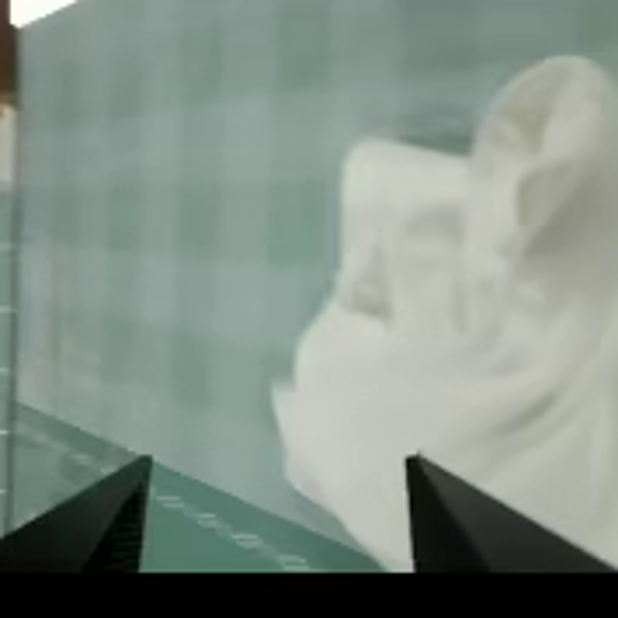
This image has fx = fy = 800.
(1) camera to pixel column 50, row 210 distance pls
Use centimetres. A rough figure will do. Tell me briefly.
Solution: Pixel column 50, row 210 appears at a camera distance of 55 cm.
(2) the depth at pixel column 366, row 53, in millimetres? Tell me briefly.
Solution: Pixel column 366, row 53 appears at a camera distance of 335 mm.
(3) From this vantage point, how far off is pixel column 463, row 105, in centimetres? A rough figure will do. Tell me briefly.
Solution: The distance between the lens and pixel column 463, row 105 is 30 cm.
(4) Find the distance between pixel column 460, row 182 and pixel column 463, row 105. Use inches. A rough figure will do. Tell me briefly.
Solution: Measured point to point, pixel column 460, row 182 and pixel column 463, row 105 are 1 in apart.
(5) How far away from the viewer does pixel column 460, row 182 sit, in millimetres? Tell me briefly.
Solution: Pixel column 460, row 182 is at a depth of 297 mm.
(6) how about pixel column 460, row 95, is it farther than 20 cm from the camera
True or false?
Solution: true
